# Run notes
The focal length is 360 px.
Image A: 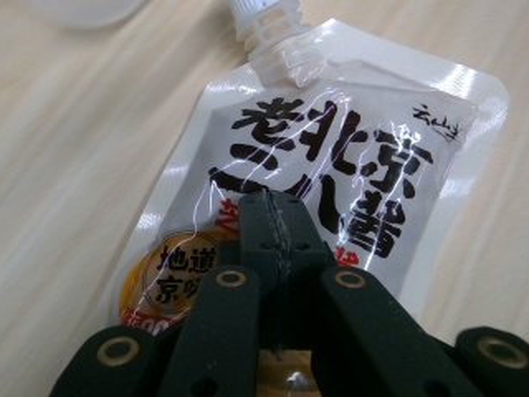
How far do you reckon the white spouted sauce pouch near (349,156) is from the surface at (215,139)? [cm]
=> 3.9
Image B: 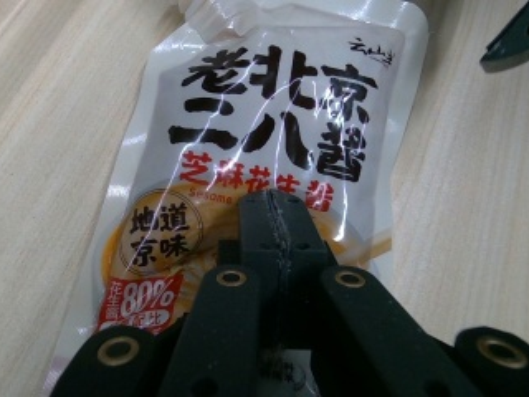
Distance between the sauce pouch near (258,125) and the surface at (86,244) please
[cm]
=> 6.2
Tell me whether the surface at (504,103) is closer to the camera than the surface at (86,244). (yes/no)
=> No.
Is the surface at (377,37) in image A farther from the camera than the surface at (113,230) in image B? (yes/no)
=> Yes.
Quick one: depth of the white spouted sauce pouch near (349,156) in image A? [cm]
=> 10.6
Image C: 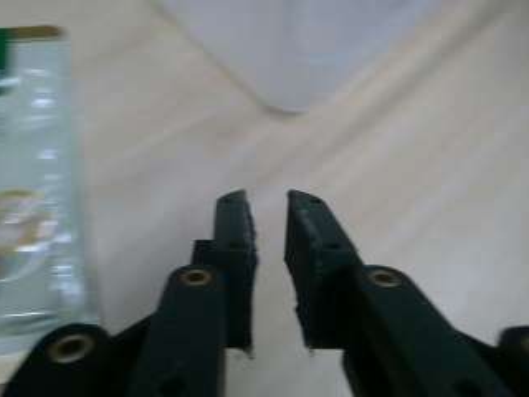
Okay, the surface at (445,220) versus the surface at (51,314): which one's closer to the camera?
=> surface at (51,314)
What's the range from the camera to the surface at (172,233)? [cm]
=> 16.4
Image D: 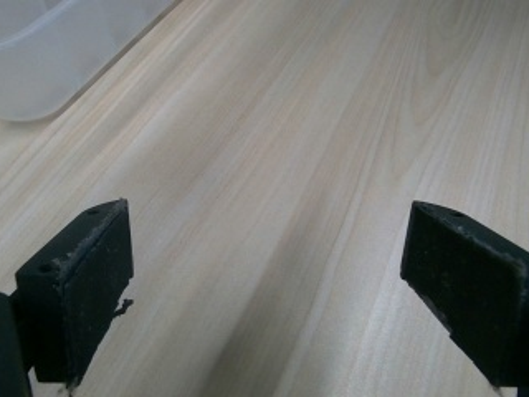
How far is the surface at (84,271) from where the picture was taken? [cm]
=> 6.4
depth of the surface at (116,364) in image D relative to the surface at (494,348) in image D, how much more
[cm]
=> 5.3
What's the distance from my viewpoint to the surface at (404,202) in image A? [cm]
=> 10.4
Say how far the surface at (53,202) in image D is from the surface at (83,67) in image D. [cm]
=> 6.4
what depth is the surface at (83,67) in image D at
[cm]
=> 15.8
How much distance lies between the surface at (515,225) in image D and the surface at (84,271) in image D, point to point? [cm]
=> 19.3
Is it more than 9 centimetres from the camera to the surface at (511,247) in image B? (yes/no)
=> Yes.
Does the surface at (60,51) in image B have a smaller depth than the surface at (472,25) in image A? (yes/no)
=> Yes.
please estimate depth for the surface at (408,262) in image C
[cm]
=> 17.7
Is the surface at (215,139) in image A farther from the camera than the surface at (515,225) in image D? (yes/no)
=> No.
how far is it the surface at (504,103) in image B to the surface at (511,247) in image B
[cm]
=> 5.9
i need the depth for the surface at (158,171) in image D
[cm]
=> 16.2
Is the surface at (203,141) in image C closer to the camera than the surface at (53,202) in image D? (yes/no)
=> No.
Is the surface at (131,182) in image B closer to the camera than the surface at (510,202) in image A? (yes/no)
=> Yes.
